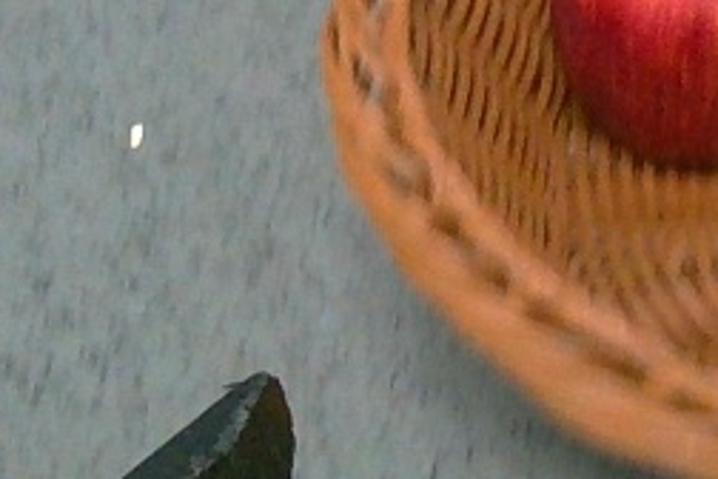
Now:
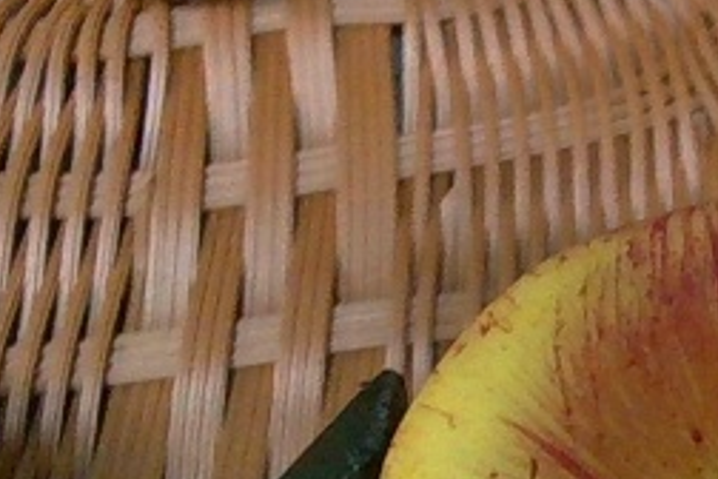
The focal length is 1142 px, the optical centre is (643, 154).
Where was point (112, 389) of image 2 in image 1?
out of view
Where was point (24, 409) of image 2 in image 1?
out of view
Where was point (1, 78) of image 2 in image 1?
out of view
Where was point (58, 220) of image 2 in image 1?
out of view
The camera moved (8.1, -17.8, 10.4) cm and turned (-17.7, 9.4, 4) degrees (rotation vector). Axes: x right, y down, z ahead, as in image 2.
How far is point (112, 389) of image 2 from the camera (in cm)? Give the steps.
Match in image 1: out of view, so can't triangulate
Estimated depth ≈ 18.7 cm
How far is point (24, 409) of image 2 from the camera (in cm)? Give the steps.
Match in image 1: out of view, so can't triangulate
Estimated depth ≈ 18.0 cm
